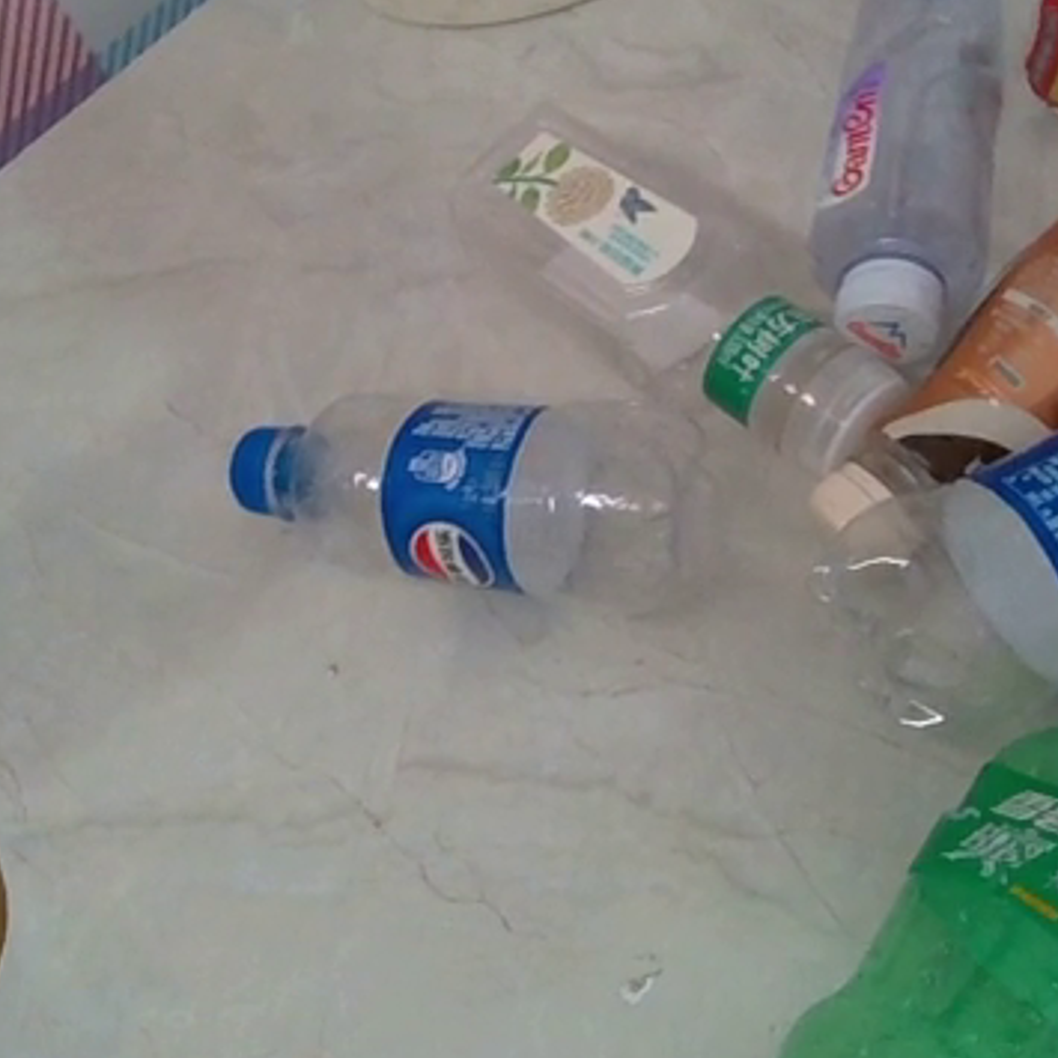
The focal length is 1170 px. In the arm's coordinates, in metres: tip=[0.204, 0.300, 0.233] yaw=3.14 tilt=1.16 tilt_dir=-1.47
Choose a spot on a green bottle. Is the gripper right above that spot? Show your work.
Green bottle: pixel (1011, 1005)
Where the gripper would land: below the image
Gap right in the image: about 0.044 m
Gap up in the image: about 0.022 m
Image right, in the arm's axes = (cos(yaw), sin(yaw)) = (cos(3.14), sin(3.14)) = (-1.000, 0.002)
Image up, in the arm's axes = (-sin(yaw), cos(yaw)) = (-0.002, -1.000)
Move = gap right * image right + gap up * image up = 0.044 * (-1.000, 0.002) + 0.022 * (-0.002, -1.000) = (-0.044, -0.022) m
Goal = tip + move = (0.204, 0.300) + (-0.044, -0.022) = (0.160, 0.278) m
Length of the move = sqrt((-0.044)^2 + (-0.022)^2) = 0.049 m
Lined up (within 0.02 m)? 0.049 >= 0.02, so no
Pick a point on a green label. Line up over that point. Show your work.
Green label: pixel (1044, 847)
Where the gripper would land: below the image
Gap right in the image: about 0.057 m
Gap up in the image: about 0.050 m
Image right, in the arm's axes = (cos(yaw), sin(yaw)) = (cos(3.14), sin(3.14)) = (-1.000, 0.002)
Image up, in the arm's axes = (-sin(yaw), cos(yaw)) = (-0.002, -1.000)
Move = gap right * image right + gap up * image up = 0.057 * (-1.000, 0.002) + 0.050 * (-0.002, -1.000) = (-0.057, -0.050) m
Goal = tip + move = (0.204, 0.300) + (-0.057, -0.050) = (0.147, 0.250) m
Length of the move = sqrt((-0.057)^2 + (-0.050)^2) = 0.076 m
Lined up before moving (within 0.02 m)? 0.076 >= 0.02, so no
